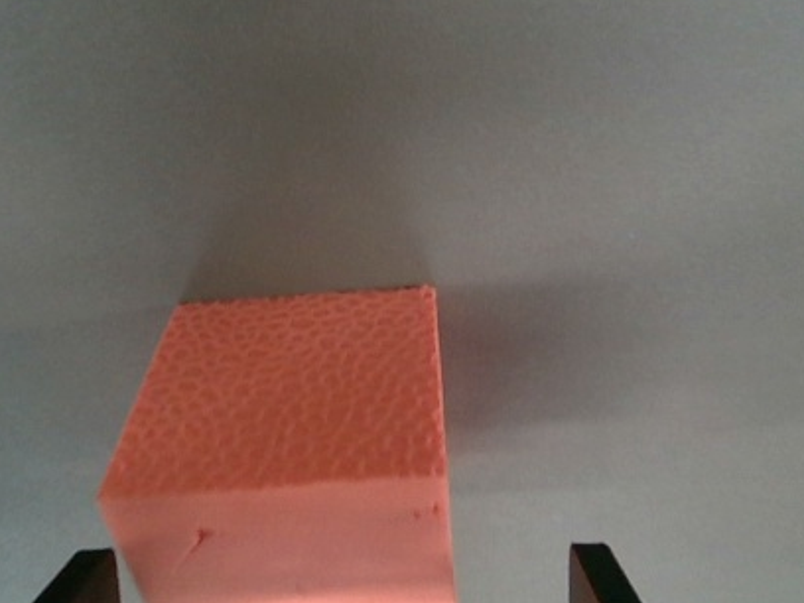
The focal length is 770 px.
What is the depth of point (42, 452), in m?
0.207
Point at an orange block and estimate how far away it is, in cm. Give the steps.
Pixel: (290, 456)
Opposite edges: (104, 510), (448, 485)
Apparent size = √((448 - 104)² + (510 - 485)²) = 345 px
True size ≈ 5.9 cm
Distance = focal length × true size / apparent size = 770 × 5.9 / 345 = 13.2 cm
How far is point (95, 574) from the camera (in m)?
0.137
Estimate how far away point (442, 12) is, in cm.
14.4
